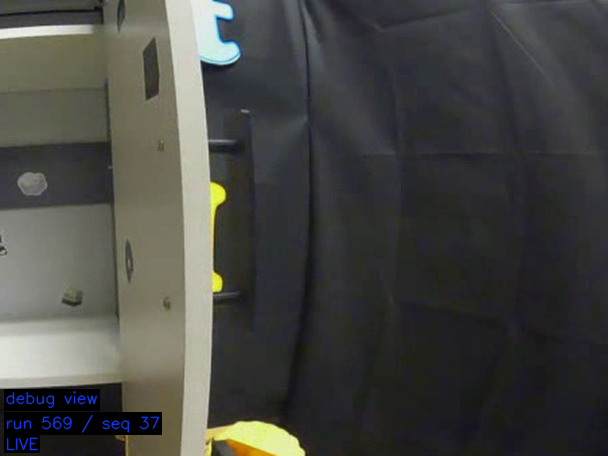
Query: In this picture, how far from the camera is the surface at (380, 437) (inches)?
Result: 41.1
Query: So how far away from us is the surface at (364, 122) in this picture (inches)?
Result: 43.7
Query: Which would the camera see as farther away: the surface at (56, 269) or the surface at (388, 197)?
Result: surface at (388, 197)
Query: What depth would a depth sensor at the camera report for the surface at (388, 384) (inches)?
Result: 41.3
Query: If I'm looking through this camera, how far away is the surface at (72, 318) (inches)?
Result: 23.6
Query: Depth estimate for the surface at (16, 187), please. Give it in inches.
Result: 22.5
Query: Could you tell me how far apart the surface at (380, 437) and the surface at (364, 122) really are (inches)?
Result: 35.9
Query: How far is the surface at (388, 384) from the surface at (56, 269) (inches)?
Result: 34.1
